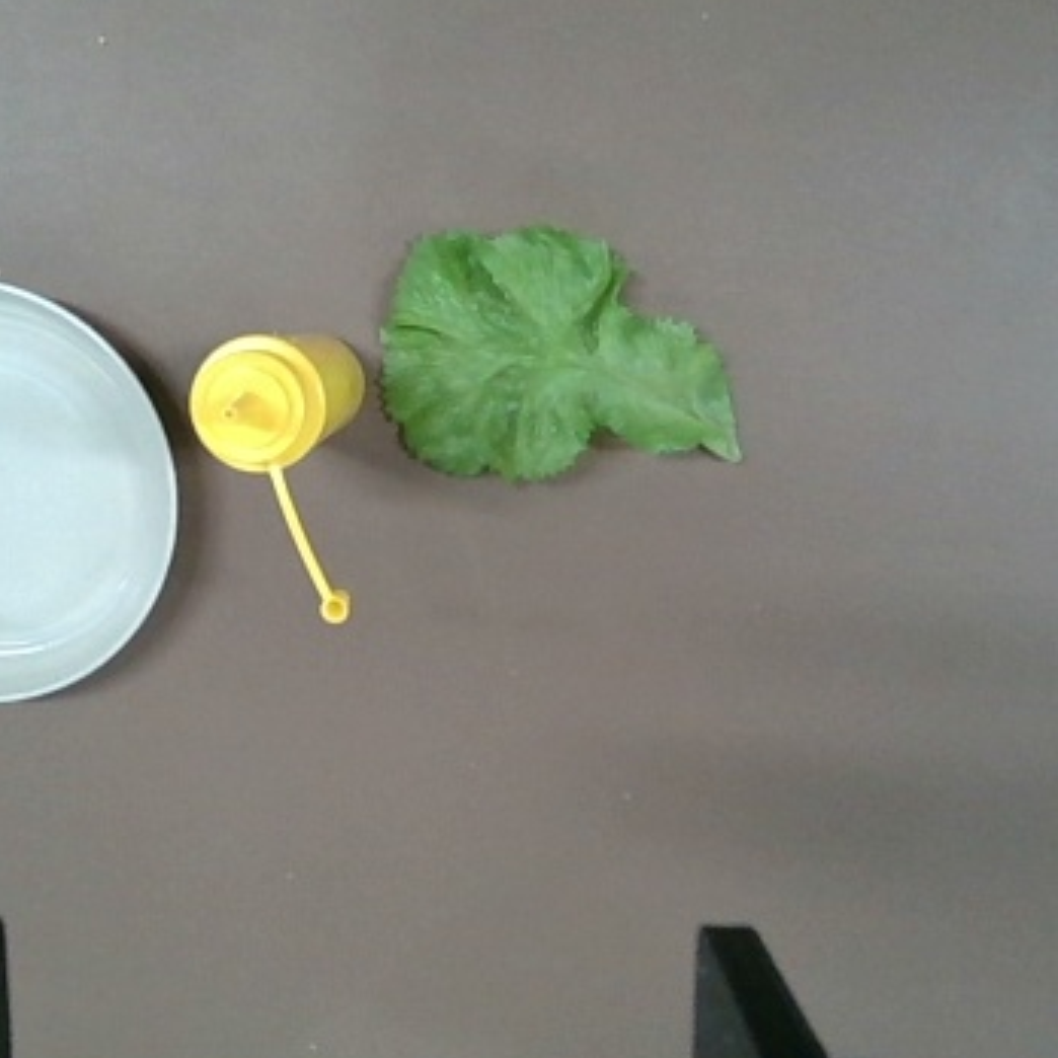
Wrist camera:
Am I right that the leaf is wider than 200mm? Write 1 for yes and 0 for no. 0
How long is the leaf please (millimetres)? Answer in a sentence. The actual length of the leaf is close to 146mm.
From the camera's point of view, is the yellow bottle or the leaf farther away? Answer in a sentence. Comparing the leaf with the yellow bottle, the object at greater depth is the leaf.
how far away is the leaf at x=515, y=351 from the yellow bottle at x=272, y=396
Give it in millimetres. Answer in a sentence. distance from the yellow bottle at x=272, y=396 to the leaf at x=515, y=351 is roughly 162mm
